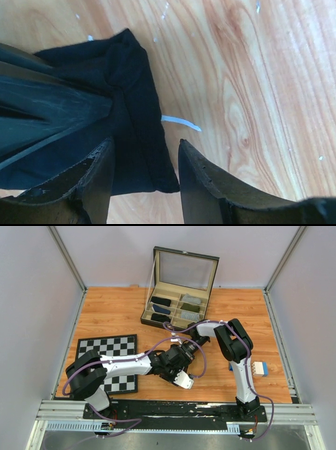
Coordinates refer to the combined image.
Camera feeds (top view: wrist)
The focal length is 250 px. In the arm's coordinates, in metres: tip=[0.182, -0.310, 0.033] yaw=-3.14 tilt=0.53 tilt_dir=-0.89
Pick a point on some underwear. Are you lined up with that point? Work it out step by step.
Underwear: at (131, 82)
Where the gripper would land: (152, 134)
Error right in the image ≈ -0.013 m
Error up in the image ≈ 0.032 m
Image right, in the arm's axes = (cos(yaw), sin(yaw)) = (cos(-3.14), sin(-3.14)) = (-1.000, -0.002)
Image up, in the arm's axes = (-sin(yaw), cos(yaw)) = (0.002, -1.000)
Move = error right · image right + error up · image up = -0.013 · (-1.000, -0.002) + 0.032 · (0.002, -1.000) = (0.013, -0.032) m
Target = tip + move = (0.182, -0.310) + (0.013, -0.032) = (0.195, -0.342) m
Length of the move = √(0.013² + (-0.032)²) = 0.035 m
Lined up (within 0.02 m)? 0.035 ≥ 0.02, so no
